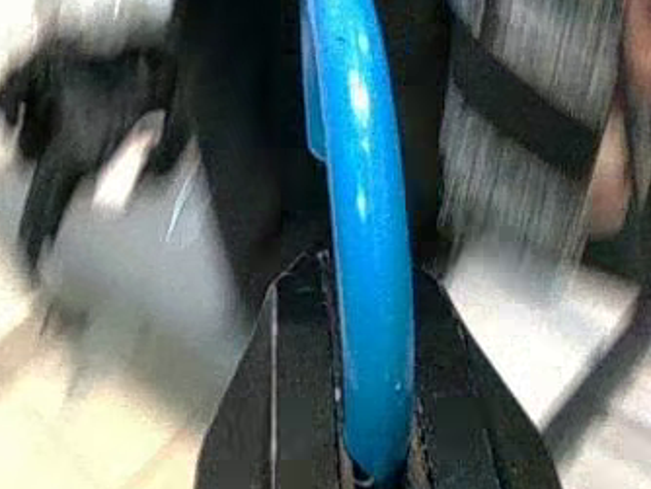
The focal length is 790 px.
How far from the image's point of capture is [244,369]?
8.3 centimetres

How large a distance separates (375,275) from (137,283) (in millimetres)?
776

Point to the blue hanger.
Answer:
(355, 299)

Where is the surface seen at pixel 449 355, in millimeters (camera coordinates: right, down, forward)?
(12, 11, 82)

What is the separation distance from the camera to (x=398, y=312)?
6.8cm

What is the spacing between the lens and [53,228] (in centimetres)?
92.6

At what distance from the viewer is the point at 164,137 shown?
0.952 metres

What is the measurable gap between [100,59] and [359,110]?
0.956 metres

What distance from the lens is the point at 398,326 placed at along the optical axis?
0.223 ft

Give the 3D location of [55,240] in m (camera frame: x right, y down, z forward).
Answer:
(-0.320, -0.005, 0.912)

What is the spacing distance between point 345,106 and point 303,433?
30 mm

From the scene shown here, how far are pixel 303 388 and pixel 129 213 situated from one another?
0.841 m

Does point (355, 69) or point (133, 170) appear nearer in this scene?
point (355, 69)

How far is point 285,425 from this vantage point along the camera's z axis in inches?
2.89

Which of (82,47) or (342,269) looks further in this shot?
(82,47)

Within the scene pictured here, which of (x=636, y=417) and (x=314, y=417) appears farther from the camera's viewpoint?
(x=636, y=417)

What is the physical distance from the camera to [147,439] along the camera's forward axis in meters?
1.060

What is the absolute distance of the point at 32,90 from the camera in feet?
3.186
